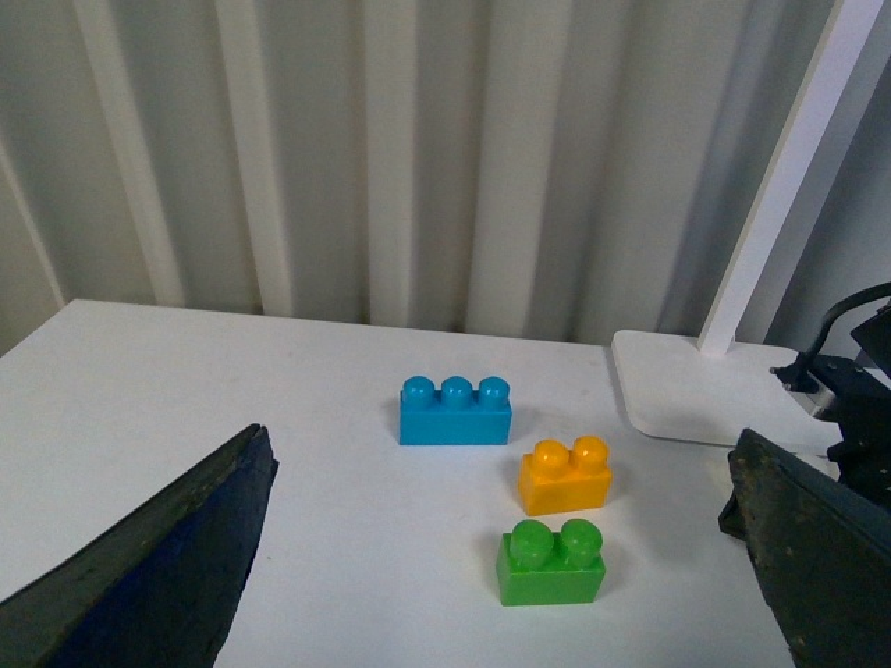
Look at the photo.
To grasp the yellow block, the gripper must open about 0.072 meters.
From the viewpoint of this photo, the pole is 0.495 meters away.
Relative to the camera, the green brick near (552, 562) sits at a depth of 0.359 meters.
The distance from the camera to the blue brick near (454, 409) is 0.478 meters.
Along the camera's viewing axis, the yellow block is 0.420 meters out.
